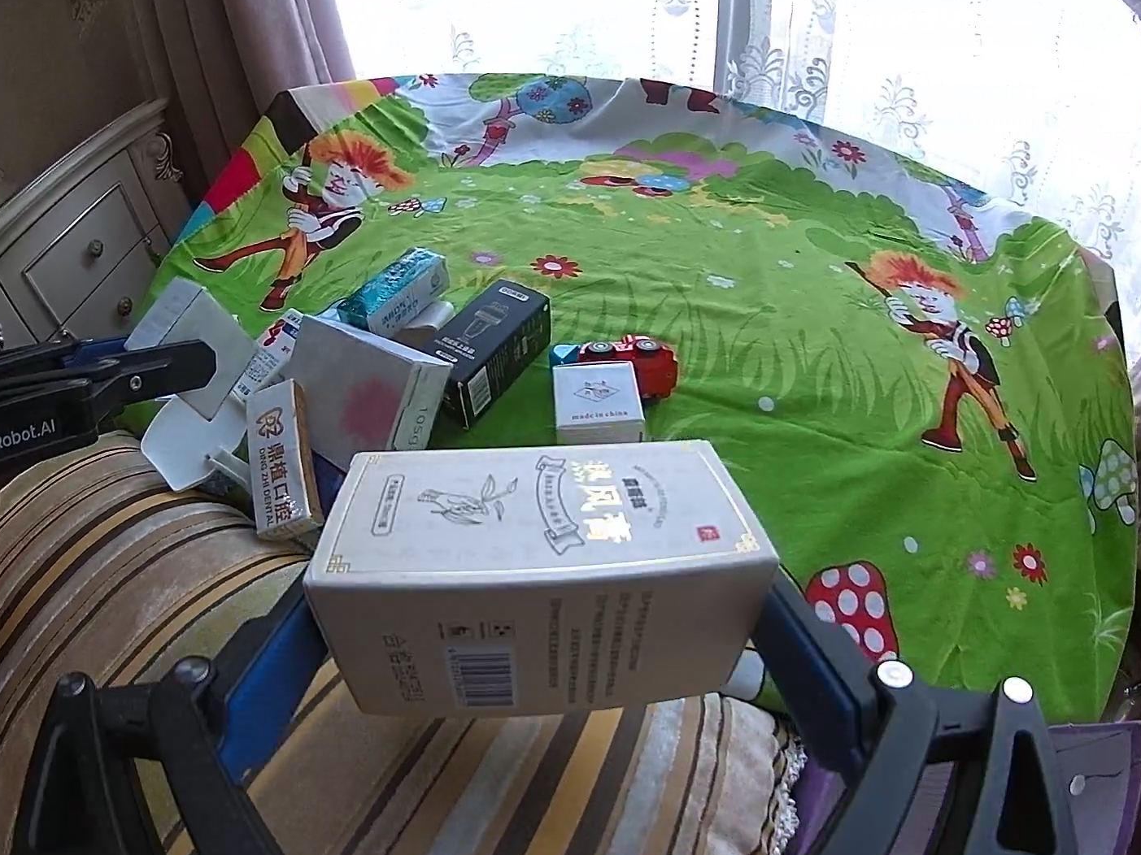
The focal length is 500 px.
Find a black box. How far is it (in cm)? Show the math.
Pixel: (498, 333)
Endpoints: (456, 314), (518, 374)
Size in pixels = √((518 − 456)² + (374 − 314)²) = 86 px
Real size ≈ 5.0 cm
Depth = focal length × real size / size in pixels = 500 × 5.0 / 86 = 29.1 cm
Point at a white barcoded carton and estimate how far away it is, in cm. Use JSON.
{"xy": [548, 579], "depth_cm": 8.8}
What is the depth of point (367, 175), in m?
0.487
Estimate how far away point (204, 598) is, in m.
0.156
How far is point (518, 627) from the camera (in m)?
0.092
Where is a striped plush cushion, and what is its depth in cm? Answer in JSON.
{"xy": [489, 847], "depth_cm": 9.7}
